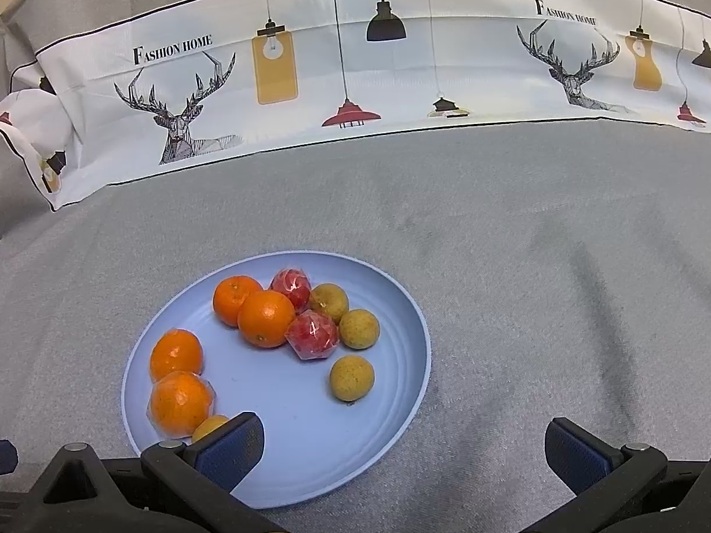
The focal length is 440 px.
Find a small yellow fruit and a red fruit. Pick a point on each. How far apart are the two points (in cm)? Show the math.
Small yellow fruit: pixel (352, 373), depth: about 24.2 cm
Red fruit: pixel (310, 334), depth: about 25.9 cm
Offset across the image: about 3.5 cm
Depth offset = 25.9 - 24.2 = 1.7 cm
Total distance = sqrt(offset across the image^2 + depth offset^2) = sqrt(3.5^2 + 1.7^2) = 3.9 cm
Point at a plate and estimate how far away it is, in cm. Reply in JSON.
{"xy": [320, 441], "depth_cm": 23.4}
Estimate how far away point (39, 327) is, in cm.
30.0
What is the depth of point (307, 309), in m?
0.293
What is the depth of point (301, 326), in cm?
26.1
